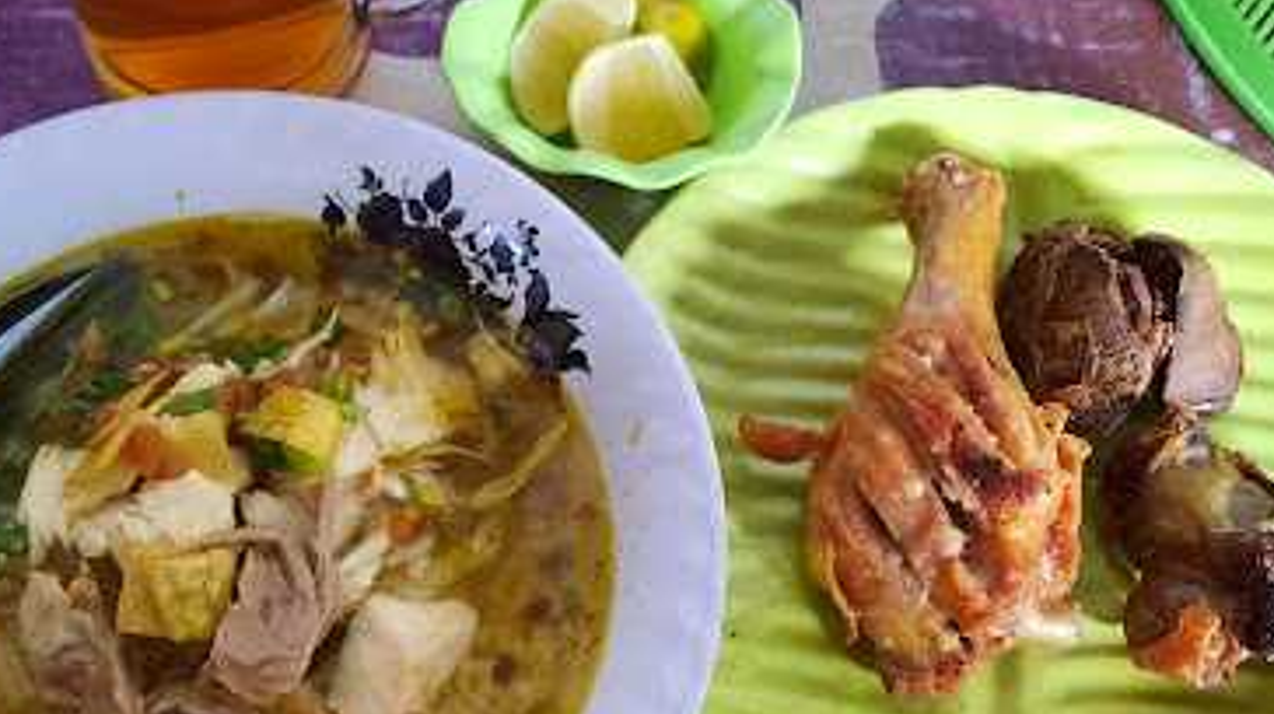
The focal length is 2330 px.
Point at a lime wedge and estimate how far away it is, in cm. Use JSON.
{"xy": [565, 43], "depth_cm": 58.4}
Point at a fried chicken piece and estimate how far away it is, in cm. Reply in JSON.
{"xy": [939, 463], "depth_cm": 52.7}
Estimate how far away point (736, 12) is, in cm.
59.7
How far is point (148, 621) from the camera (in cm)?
48.0
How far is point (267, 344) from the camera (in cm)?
51.8
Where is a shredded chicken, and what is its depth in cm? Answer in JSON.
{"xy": [75, 663], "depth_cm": 47.8}
